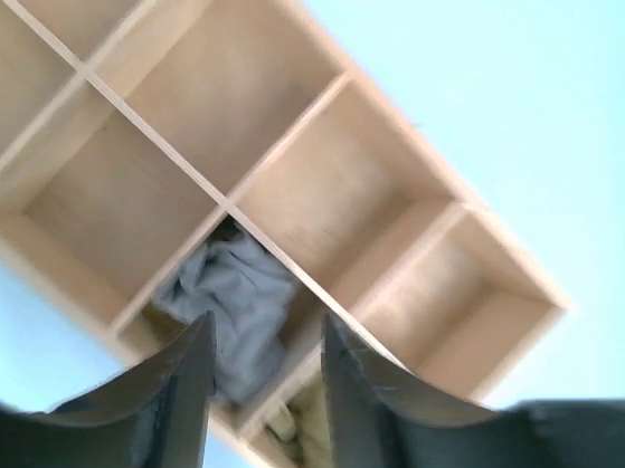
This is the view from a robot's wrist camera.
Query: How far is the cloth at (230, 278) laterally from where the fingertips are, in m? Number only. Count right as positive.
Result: -0.016
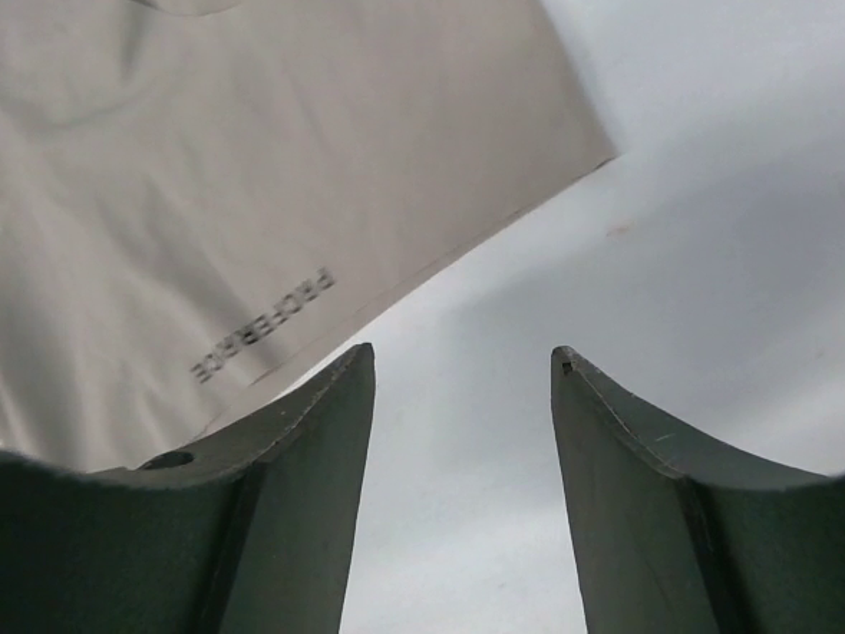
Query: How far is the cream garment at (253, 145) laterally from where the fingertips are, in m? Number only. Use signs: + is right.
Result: -0.078
